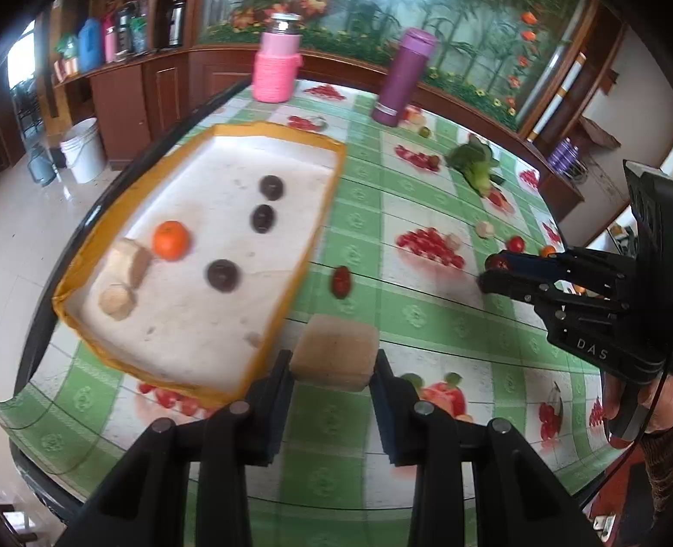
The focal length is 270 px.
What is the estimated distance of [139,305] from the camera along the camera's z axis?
6.80 inches

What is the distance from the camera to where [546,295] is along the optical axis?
12.2 centimetres

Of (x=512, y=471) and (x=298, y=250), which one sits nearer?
(x=512, y=471)

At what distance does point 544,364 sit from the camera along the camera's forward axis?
0.253 meters

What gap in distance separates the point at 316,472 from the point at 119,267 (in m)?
0.214

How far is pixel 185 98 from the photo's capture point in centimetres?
100.8

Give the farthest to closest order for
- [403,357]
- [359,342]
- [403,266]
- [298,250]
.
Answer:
[403,266] → [298,250] → [403,357] → [359,342]

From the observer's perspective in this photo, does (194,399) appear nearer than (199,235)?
Yes

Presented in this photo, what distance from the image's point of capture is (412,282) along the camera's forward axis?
260 mm

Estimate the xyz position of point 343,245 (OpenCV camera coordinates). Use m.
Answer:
(0.007, -0.028, 0.261)

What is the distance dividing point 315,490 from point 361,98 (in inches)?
26.22

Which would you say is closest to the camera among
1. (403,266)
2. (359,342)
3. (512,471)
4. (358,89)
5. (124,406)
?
(512,471)

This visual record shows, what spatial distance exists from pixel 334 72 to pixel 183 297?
1.223 metres

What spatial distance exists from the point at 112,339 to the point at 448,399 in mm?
288

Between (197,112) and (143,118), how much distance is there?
1.112 meters

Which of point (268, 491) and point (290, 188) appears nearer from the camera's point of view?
point (268, 491)

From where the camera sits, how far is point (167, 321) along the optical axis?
174 mm

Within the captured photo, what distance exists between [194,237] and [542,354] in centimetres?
43.2

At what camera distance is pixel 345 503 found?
0.135 metres

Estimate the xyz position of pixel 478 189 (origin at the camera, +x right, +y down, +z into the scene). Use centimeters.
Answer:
(25.2, -15.2, 40.6)

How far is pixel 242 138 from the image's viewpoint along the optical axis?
30.1 cm

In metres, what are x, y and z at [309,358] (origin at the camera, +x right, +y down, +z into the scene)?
(-0.010, 0.033, 0.098)

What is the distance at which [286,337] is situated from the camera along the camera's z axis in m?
0.197
